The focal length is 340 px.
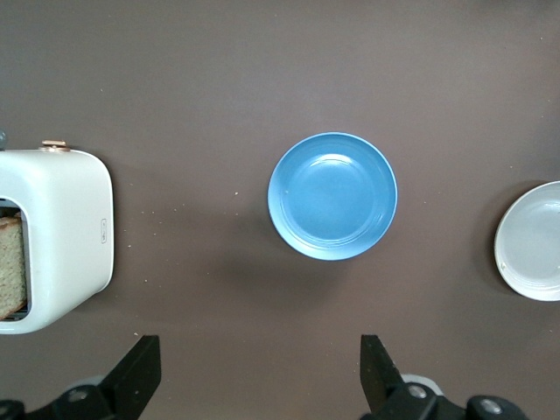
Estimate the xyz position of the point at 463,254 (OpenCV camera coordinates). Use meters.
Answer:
(0.300, 0.067, 0.561)

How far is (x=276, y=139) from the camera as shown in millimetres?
531

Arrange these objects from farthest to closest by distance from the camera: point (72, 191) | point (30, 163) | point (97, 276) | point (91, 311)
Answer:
1. point (91, 311)
2. point (97, 276)
3. point (72, 191)
4. point (30, 163)

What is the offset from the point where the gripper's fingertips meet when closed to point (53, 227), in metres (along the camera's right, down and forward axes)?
(-0.263, -0.046, 0.237)

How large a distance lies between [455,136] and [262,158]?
306 millimetres

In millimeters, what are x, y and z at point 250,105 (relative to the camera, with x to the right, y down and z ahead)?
(-50, -167, 522)

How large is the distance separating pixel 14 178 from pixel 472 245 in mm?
650

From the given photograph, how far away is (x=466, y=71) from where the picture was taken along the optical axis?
0.513 meters

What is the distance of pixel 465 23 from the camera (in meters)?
0.502

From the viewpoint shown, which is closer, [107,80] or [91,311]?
[107,80]

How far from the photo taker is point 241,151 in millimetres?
535

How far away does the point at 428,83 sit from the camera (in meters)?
0.516

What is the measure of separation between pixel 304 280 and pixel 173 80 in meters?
0.380

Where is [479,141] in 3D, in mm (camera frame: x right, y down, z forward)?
(309, -114, 531)

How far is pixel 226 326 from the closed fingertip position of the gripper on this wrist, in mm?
451

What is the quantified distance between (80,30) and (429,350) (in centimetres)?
76.8

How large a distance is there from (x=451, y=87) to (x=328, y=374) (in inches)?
20.50

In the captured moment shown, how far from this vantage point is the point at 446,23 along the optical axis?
1.646ft

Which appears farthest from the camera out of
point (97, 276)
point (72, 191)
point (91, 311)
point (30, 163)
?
point (91, 311)

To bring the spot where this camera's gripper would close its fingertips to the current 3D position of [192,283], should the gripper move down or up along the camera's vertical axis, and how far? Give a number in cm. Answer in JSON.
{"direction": "down", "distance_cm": 5.5}

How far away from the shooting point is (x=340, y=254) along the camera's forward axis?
54.1cm

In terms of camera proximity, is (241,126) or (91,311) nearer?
(241,126)

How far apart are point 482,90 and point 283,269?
0.420m

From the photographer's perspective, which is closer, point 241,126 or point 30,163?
point 30,163

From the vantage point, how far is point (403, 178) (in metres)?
0.541

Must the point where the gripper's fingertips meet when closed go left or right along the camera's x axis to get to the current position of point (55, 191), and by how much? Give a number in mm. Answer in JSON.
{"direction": "left", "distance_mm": 262}

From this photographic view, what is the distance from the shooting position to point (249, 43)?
507mm
